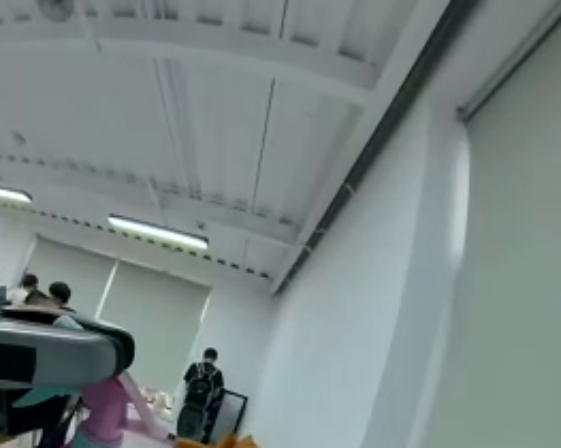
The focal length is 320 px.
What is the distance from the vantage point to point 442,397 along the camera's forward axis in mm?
784

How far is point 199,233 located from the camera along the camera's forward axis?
11.727 feet

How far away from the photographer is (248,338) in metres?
3.913

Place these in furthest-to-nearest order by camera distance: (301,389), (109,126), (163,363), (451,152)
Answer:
(163,363) > (109,126) > (301,389) > (451,152)

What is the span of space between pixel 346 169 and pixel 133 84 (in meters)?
1.445

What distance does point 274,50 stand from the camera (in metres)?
1.508

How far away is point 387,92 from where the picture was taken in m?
1.460

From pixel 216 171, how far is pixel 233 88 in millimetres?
942

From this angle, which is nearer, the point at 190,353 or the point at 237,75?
the point at 237,75

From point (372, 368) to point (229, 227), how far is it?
2408 mm

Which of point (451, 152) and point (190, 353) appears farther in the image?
point (190, 353)

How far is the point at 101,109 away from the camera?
2.316m

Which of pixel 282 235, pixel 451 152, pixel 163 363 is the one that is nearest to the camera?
pixel 451 152

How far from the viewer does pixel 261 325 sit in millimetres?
3981

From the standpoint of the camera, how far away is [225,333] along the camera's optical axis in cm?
390.2

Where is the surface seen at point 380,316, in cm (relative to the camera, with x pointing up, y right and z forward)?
(-28.5, 33.3, 101.2)

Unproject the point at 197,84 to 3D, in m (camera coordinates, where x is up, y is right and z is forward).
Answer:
(0.855, -0.467, 1.956)

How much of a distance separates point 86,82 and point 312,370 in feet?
7.829

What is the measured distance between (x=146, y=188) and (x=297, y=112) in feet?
6.155

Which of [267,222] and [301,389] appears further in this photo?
[267,222]

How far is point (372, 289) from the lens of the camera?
120.4 cm

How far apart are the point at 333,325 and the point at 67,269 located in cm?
414.1

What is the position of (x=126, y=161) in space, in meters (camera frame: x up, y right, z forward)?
(0.648, -1.384, 2.897)
